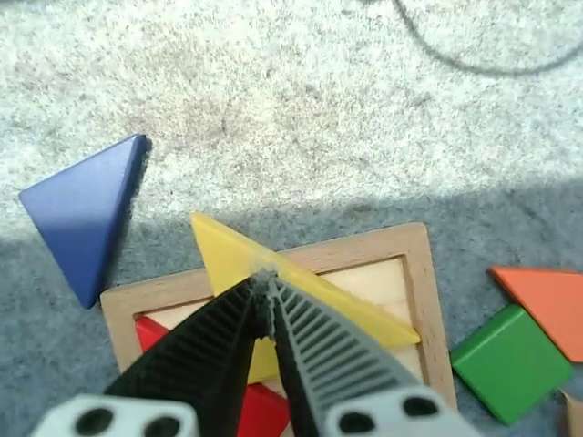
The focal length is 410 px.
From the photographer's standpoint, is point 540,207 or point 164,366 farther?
point 540,207

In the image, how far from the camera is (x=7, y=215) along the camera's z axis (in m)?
0.16

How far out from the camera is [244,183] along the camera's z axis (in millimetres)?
159

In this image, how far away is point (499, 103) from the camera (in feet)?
0.52

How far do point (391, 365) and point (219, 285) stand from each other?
0.08 m

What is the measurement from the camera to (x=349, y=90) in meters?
0.16

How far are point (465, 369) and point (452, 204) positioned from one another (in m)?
0.06

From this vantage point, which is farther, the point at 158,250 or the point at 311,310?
the point at 158,250

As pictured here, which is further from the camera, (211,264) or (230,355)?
(211,264)

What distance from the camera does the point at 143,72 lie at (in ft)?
0.51

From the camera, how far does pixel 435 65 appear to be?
0.16 meters

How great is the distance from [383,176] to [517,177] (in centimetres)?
5.3

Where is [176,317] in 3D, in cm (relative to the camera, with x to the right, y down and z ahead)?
(-4.6, 3.8, 16.2)

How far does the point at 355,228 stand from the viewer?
0.16 meters

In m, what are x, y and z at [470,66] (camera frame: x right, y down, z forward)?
(0.068, -0.059, 0.158)

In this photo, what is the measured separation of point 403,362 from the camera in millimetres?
164

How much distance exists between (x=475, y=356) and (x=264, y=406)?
0.08 meters

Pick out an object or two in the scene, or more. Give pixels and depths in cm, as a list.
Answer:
- blue triangle [86, 205]: 14.8 cm
- yellow triangle [229, 256]: 14.5 cm
